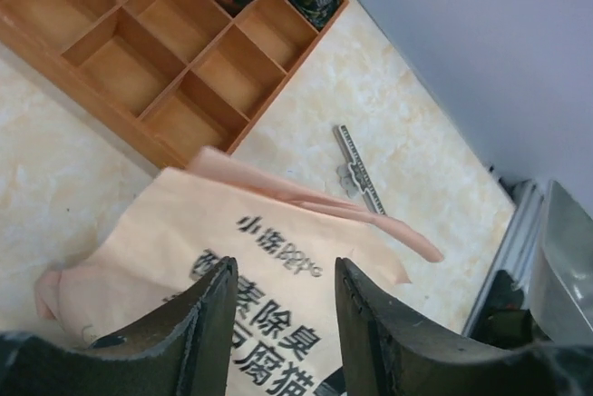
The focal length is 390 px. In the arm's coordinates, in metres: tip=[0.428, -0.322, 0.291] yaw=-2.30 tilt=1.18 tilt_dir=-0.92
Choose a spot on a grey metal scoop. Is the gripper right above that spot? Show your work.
Grey metal scoop: pixel (582, 292)
Spot straight below the gripper: (166, 304)
Gap right in the picture: about 0.237 m
Gap up in the picture: about 0.001 m
Picture right, in the arm's axes = (cos(yaw), sin(yaw)) = (cos(-2.30), sin(-2.30)) = (-0.666, -0.746)
Picture up, in the arm's axes = (-sin(yaw), cos(yaw)) = (0.746, -0.666)
Move = gap right * picture right + gap up * picture up = 0.237 * (-0.666, -0.746) + 0.001 * (0.746, -0.666) = (-0.157, -0.177) m
Target = tip + move = (0.428, -0.322) + (-0.157, -0.177) = (0.271, -0.499) m
Length of the move = sqrt((-0.157)^2 + (-0.177)^2) = 0.237 m
Lined up (within 0.02 m)? 0.237 >= 0.02, so no
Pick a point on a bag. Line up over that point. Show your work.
Bag: pixel (216, 211)
Spot straight below the gripper: (166, 304)
Gap right in the picture: about -0.008 m (measured parallel to the ground, though from here the point appears right of the landing spot)
Gap up in the picture: about 0.043 m
Picture right, in the arm's axes = (cos(yaw), sin(yaw)) = (cos(-2.30), sin(-2.30)) = (-0.666, -0.746)
Picture up, in the arm's axes = (-sin(yaw), cos(yaw)) = (0.746, -0.666)
Move = gap right * picture right + gap up * picture up = -0.008 * (-0.666, -0.746) + 0.043 * (0.746, -0.666) = (0.037, -0.023) m
Target = tip + move = (0.428, -0.322) + (0.037, -0.023) = (0.465, -0.345) m
Length of the move = sqrt(0.037^2 + (-0.023)^2) = 0.044 m
Lined up already (within 0.02 m)? 0.044 >= 0.02, so no
